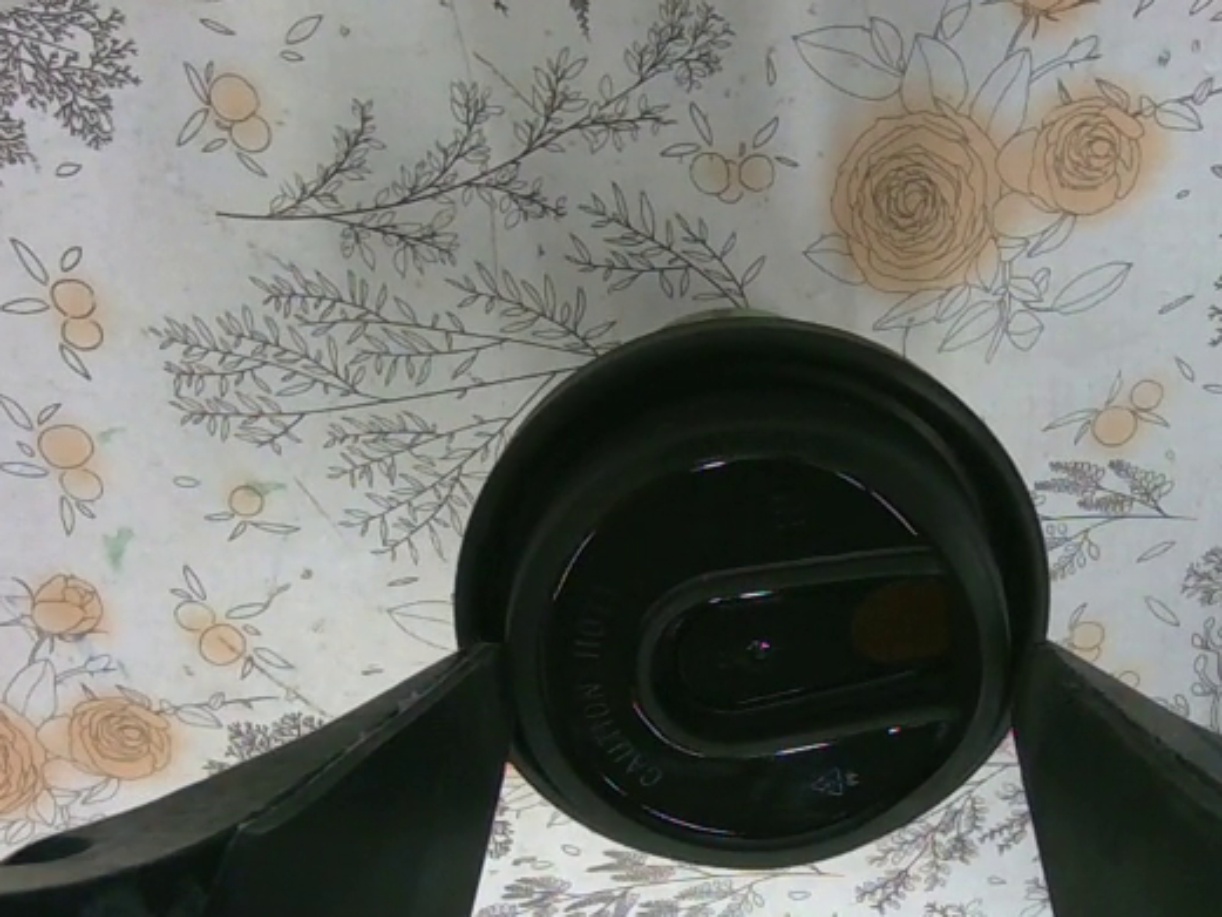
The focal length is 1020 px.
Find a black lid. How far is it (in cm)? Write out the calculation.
Location: (751, 564)
Endpoints: (513, 699), (1013, 472)
Size in pixels = sqrt((1013 - 513)**2 + (699 - 472)**2) = 549 px
Actual size ~ 7.9 cm
Distance = focal length * actual size / size in pixels = 1020 * 7.9 / 549 = 14.7 cm
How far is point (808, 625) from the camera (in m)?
0.143
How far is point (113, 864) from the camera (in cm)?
7.0
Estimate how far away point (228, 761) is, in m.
0.280
